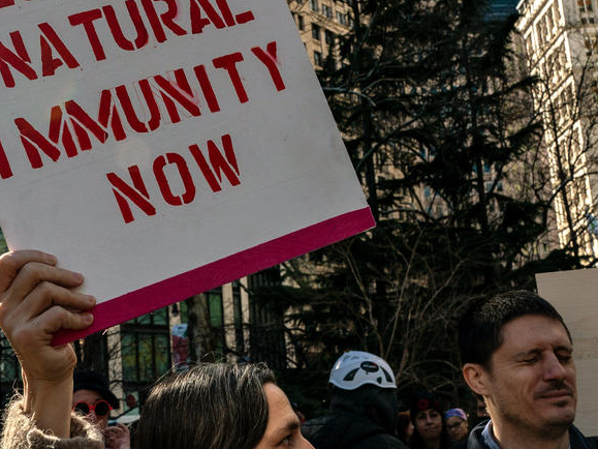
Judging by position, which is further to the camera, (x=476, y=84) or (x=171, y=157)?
(x=476, y=84)

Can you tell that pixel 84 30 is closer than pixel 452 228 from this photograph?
Yes

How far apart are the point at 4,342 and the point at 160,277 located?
22469 millimetres

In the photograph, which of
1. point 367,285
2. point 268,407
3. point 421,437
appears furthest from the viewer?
point 367,285

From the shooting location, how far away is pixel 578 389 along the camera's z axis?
3580 millimetres

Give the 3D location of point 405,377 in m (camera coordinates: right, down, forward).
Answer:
(1.31, 1.88, 11.29)

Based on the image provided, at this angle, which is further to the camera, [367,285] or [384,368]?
[367,285]

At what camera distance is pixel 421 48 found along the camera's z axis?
57.2 feet

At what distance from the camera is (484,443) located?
2.72 m

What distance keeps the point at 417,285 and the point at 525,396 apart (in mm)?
11127

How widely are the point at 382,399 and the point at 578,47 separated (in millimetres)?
63913

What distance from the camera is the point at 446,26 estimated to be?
17.4 meters

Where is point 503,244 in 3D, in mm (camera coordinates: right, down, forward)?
(3613, 355, 16092)

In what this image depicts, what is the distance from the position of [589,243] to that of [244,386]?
22818 millimetres

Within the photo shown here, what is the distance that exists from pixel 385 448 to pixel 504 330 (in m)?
1.33

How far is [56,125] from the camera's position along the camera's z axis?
6.14ft

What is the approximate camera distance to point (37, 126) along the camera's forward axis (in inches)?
73.1

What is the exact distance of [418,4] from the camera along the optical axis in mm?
18378

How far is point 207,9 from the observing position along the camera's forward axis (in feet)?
6.93

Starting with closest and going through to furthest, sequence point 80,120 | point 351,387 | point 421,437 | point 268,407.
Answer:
point 80,120
point 268,407
point 351,387
point 421,437

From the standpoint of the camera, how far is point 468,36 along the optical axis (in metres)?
19.2

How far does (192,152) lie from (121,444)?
2.43m

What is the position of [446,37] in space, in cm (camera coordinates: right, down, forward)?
(280, -354, 1725)
